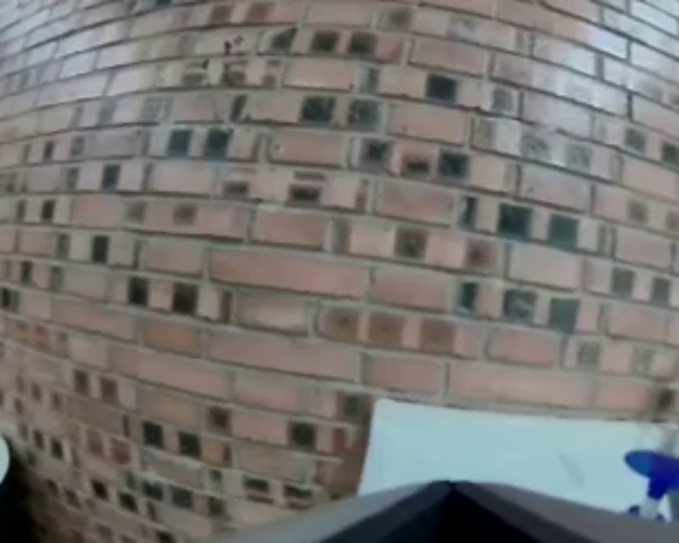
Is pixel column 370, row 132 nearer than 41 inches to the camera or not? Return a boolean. True
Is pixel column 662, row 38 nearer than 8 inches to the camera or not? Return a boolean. False
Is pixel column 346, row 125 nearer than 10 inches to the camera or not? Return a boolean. False
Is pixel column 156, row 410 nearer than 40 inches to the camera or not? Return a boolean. True
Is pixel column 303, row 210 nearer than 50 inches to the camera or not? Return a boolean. True
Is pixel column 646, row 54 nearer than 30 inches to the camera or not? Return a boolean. True
